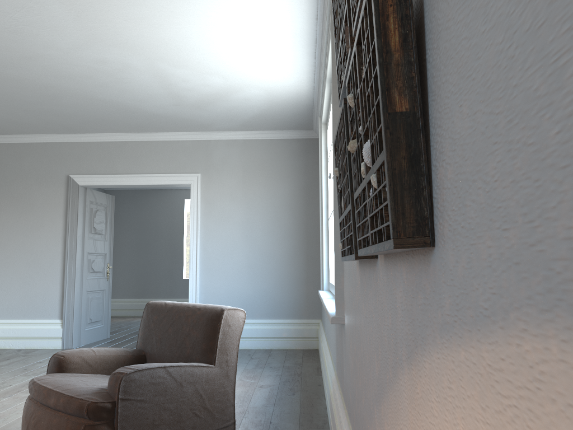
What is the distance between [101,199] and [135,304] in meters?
3.89

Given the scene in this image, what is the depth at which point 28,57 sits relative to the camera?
412 centimetres

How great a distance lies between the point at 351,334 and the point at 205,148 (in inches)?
191

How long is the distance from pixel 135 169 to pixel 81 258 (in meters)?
1.36

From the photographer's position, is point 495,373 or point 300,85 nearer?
point 495,373

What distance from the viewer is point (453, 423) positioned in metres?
0.60

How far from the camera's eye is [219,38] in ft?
12.4

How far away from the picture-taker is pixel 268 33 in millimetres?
3700

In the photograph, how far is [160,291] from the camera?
10.3 metres

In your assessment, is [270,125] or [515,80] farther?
[270,125]

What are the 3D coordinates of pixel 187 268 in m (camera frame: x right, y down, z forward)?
(-2.54, 1.45, 12.68)

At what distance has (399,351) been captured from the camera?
3.11 feet

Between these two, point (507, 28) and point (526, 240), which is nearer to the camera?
point (526, 240)

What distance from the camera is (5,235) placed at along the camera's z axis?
6428mm

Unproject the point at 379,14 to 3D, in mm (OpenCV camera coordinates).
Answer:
(135, -285, 718)

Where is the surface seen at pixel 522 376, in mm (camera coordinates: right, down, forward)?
(194, 135, 406)

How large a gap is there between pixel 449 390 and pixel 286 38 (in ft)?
11.6

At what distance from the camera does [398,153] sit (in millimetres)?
694

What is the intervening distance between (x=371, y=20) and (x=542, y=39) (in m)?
0.44

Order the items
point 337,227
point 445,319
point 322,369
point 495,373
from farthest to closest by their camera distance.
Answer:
1. point 322,369
2. point 337,227
3. point 445,319
4. point 495,373

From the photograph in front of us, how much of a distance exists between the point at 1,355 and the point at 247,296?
2.92 m

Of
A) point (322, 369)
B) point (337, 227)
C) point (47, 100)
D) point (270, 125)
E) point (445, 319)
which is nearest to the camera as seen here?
point (445, 319)

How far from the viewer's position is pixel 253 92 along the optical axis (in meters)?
4.95
